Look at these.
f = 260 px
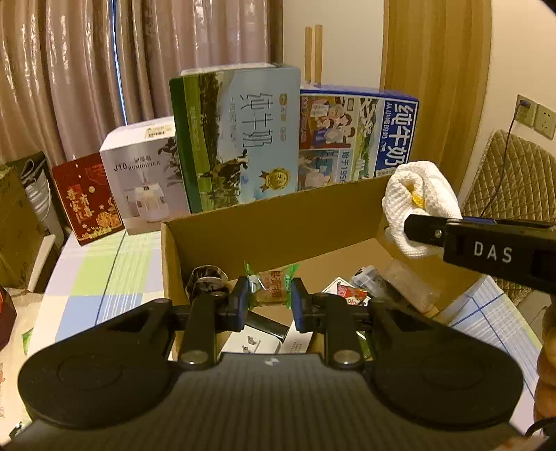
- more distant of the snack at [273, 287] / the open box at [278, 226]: open box
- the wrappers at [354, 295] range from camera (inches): 11.7
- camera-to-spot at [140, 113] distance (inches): 43.6
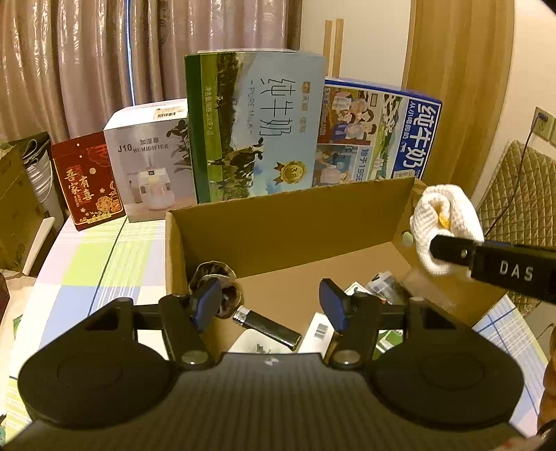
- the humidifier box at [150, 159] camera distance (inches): 14.2
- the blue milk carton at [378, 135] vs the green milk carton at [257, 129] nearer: green milk carton
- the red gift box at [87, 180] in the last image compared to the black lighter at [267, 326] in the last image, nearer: black lighter
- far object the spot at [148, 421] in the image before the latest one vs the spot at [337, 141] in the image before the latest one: spot at [337, 141] in the image before the latest one
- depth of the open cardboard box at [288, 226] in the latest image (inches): 12.3
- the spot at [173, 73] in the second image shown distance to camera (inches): 40.8
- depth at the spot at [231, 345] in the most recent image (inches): 10.6
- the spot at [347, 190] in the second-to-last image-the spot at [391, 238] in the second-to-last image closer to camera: spot at [347, 190] in the second-to-last image
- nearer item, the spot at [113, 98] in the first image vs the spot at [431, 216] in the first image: spot at [431, 216] in the first image
